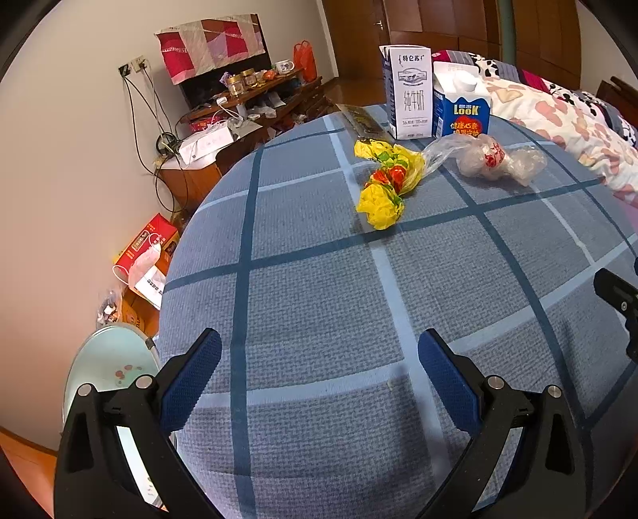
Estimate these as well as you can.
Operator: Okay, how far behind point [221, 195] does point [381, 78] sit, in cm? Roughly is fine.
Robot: 254 centimeters
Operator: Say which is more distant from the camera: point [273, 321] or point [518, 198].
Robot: Point [518, 198]
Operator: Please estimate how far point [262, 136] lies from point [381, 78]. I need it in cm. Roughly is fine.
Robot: 287 centimeters
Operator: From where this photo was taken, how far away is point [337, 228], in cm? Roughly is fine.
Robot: 20 centimeters
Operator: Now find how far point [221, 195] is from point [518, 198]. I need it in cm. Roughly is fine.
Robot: 33 centimeters
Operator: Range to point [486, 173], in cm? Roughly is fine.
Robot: 20 centimeters
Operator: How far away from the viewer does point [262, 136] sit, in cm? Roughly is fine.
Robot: 119 centimeters
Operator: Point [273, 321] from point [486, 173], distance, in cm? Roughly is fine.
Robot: 24 centimeters
